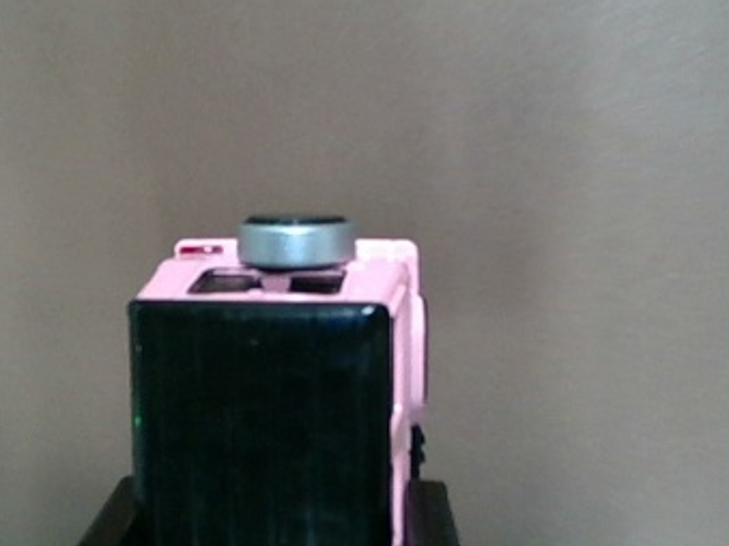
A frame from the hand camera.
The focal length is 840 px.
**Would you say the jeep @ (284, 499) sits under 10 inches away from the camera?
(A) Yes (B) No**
A

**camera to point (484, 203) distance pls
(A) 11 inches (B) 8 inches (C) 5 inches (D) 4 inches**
B

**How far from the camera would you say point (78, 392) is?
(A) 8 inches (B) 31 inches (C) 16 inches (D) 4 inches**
A

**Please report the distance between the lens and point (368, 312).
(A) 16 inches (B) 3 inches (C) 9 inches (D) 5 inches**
D

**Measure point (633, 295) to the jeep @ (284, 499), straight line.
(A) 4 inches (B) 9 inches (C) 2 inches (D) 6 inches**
A

